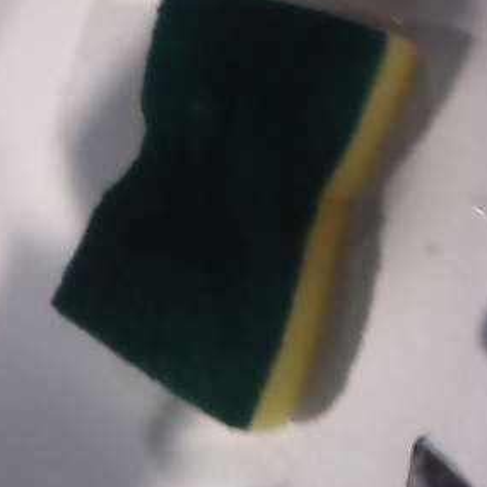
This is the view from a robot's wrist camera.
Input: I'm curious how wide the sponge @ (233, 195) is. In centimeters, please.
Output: I'd put it at 6.3 cm.
